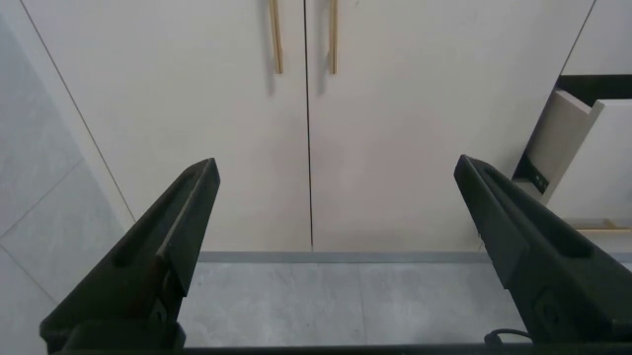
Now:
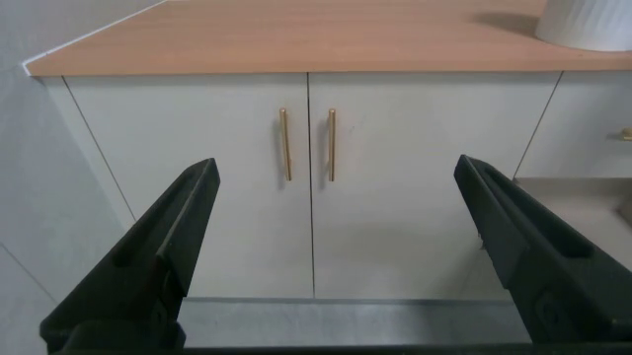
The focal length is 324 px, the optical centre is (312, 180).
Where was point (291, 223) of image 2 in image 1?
[284, 144]
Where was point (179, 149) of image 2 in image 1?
[143, 34]
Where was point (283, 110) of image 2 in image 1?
out of view
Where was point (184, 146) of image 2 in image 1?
[149, 30]
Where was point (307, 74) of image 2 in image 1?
out of view
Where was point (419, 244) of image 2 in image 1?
[436, 174]
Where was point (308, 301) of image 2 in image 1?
[306, 258]
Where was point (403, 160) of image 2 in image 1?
[420, 48]
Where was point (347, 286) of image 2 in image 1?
[350, 234]
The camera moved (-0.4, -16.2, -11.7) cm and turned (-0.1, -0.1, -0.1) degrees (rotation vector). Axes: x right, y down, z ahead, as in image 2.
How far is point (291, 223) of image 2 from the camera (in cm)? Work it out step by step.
Same point in image 1: (284, 144)
Lens distortion: small
Corrected for the turn = (284, 144) rotated by (0.1, 0.1, 0.1) degrees = (285, 143)
Shift in y = 143 - 223 = -80 px
Pixels from centre = 143 - 180 = -37 px
Depth = (focal length * move down - pixels from centre * move ahead) / shift = (324 * (-16.2) - (-37) * (-11.7)) / (-80) = (-5248.8 - 432.9) / (-80) = -5681.7 / (-80) = 71.0 cm
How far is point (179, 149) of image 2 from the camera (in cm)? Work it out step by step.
Same point in image 1: (143, 34)
Lens distortion: small
Corrected for the turn = (143, 34) rotated by (0.1, 0.1, 0.1) degrees = (144, 33)
Shift in y = 33 - 149 = -116 px
Pixels from centre = 33 - 180 = -147 px
Depth = (focal length * move down - pixels from centre * move ahead) / shift = (324 * (-16.2) - (-147) * (-11.7)) / (-116) = (-5248.8 - 1719.9) / (-116) = -6968.7 / (-116) = 60.1 cm
